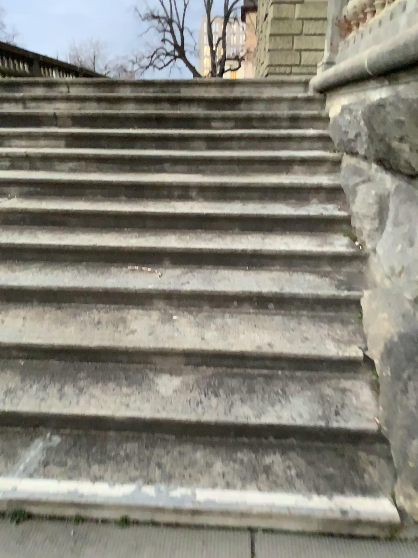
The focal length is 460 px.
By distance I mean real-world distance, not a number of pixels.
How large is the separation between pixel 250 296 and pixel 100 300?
0.84 m

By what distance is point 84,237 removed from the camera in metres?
2.94

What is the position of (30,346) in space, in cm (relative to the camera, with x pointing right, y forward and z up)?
(-86, 223, -36)

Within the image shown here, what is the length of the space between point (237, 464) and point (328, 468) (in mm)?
365

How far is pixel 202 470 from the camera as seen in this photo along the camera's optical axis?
71.3 inches

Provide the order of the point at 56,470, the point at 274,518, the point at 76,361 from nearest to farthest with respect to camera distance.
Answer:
the point at 274,518, the point at 56,470, the point at 76,361

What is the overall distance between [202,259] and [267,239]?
438 mm

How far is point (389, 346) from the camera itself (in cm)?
193

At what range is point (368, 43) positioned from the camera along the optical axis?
10.6ft

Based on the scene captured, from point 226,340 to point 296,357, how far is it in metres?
0.35

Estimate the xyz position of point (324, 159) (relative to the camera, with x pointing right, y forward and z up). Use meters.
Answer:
(0.91, 3.59, 0.89)

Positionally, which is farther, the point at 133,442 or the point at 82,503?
the point at 133,442

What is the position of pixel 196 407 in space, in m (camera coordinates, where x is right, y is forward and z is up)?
(-0.05, 1.99, -0.58)

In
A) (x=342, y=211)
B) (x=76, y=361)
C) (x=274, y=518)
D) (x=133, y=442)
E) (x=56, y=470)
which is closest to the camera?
(x=274, y=518)

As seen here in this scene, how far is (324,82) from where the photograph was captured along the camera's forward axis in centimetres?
359

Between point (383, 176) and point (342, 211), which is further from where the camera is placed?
point (342, 211)

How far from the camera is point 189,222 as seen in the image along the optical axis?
307cm

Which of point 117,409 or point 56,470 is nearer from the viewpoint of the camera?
point 56,470

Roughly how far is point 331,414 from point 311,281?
2.73 feet

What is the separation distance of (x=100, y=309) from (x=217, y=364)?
0.73 m

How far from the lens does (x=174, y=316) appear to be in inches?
96.0

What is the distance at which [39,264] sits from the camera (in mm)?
2783

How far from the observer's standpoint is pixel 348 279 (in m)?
2.61
